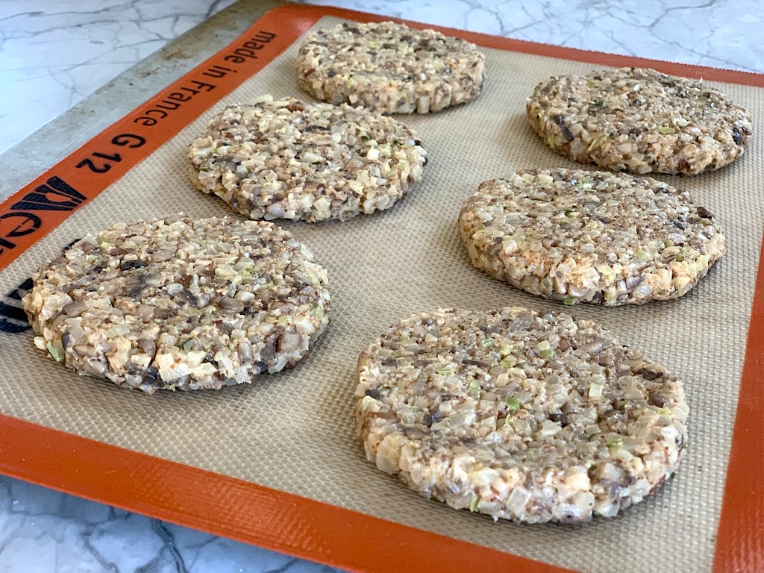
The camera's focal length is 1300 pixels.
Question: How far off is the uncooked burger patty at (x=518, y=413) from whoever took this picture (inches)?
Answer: Roughly 15.2 in.

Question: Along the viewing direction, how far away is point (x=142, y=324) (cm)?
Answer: Roughly 41.5 cm.

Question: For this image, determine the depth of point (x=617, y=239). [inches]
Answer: Roughly 18.2 in.

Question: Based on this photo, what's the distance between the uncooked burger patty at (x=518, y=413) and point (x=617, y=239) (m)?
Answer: Roughly 0.103 m.

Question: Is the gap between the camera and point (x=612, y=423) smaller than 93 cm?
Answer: Yep.

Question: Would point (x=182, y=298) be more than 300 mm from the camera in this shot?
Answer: Yep.

